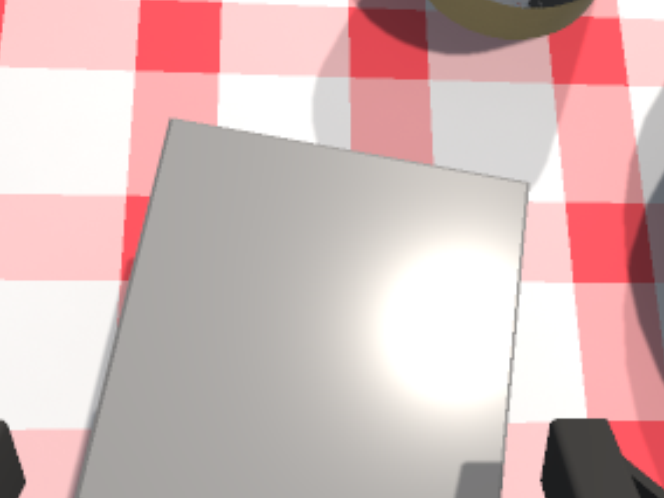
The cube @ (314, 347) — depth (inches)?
4.5 in
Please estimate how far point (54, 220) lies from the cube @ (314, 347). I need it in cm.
9.5 cm
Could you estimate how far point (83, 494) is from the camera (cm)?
10.7 cm
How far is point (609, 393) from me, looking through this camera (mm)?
178 mm
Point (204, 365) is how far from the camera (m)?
0.113 m
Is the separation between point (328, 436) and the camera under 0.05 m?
no
